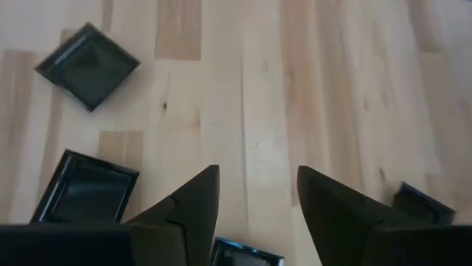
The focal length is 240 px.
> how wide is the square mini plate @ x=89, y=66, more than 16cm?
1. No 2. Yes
1
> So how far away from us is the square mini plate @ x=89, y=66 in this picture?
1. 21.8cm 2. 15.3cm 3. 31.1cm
1
